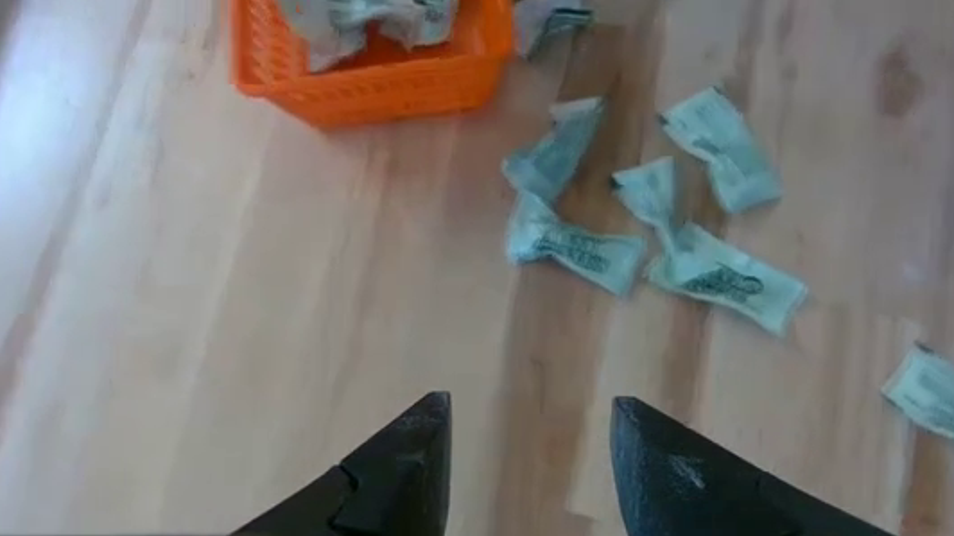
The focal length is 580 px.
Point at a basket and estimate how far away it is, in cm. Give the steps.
Pixel: (393, 85)
Opposite edges: (232, 62), (504, 62)
Size in pixels = 504 - 232 = 272 px
Actual size: about 10.7 cm
Depth = focal length * actual size / size in pixels = 580 * 10.7 / 272 = 22.8 cm
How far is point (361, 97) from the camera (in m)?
0.24
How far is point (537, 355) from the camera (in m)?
0.26
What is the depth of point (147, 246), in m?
0.28
